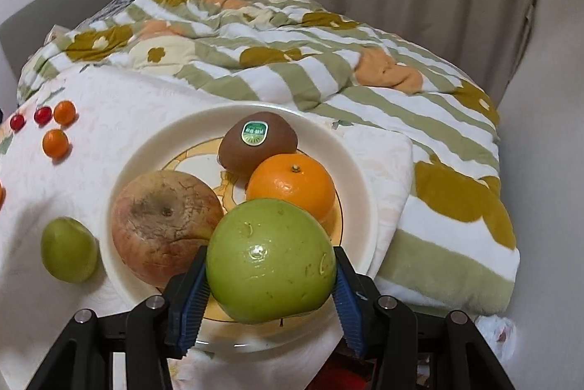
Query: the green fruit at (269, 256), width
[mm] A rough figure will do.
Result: 51 millimetres
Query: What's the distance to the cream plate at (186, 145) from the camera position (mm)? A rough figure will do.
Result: 225 millimetres
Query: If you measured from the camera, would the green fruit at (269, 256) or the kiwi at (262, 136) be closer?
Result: The green fruit
